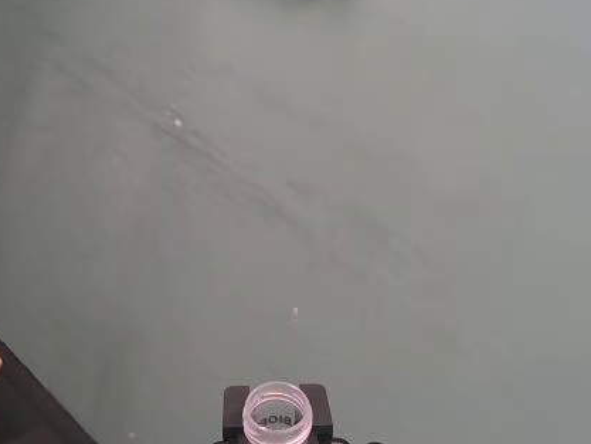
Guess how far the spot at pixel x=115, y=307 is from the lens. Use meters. It's roughly 0.909 m from the lens.
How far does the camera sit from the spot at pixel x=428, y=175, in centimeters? Roughly 69.6 cm from the viewpoint.
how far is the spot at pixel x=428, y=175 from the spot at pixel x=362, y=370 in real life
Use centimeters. Straight line: 26.5 cm.
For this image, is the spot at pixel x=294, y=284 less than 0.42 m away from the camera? No.
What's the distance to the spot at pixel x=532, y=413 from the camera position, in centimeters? 65.5 cm.
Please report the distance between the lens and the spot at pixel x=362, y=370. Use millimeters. Approximately 739 mm.
